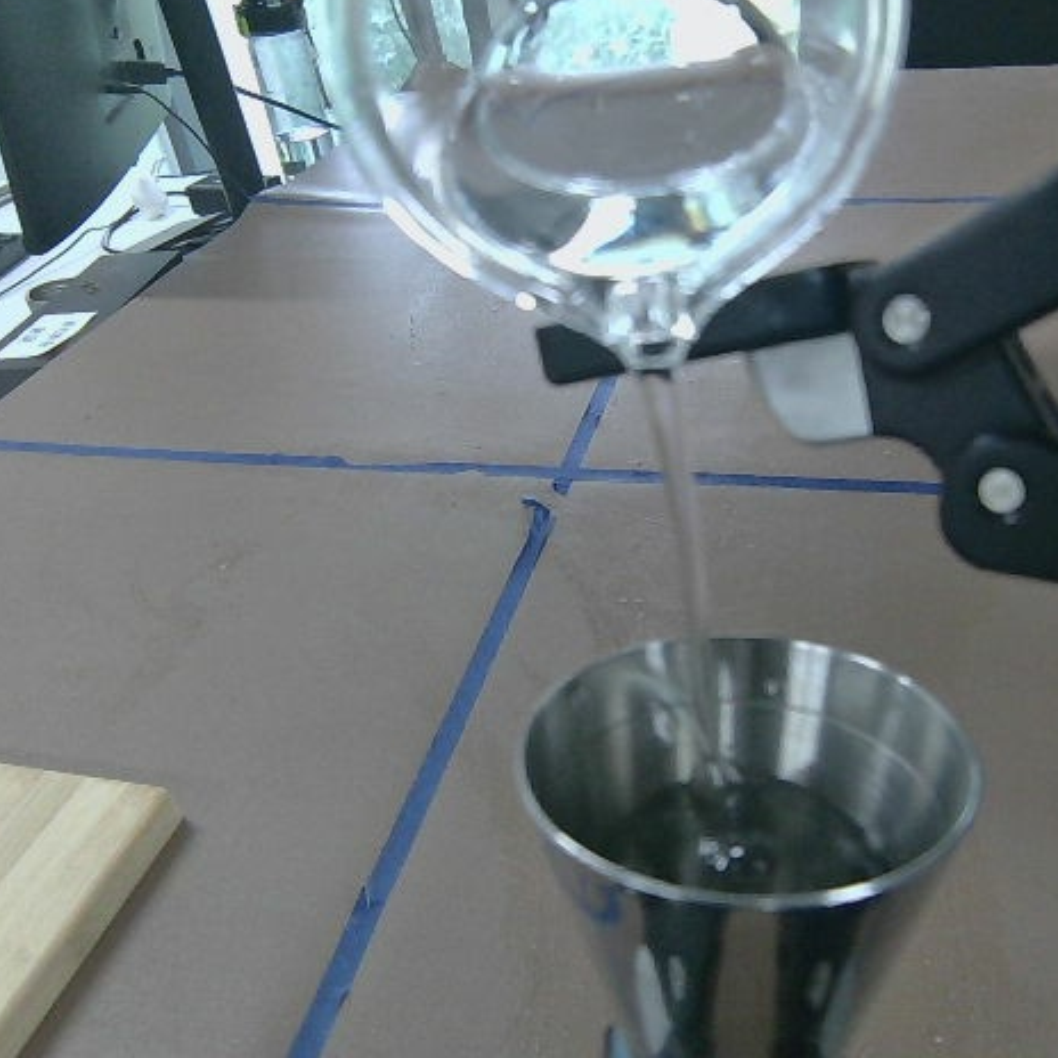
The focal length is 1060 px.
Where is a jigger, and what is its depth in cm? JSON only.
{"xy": [714, 972], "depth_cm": 15.7}
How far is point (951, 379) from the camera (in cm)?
11.3
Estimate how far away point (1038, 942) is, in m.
0.330
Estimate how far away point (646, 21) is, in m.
0.112
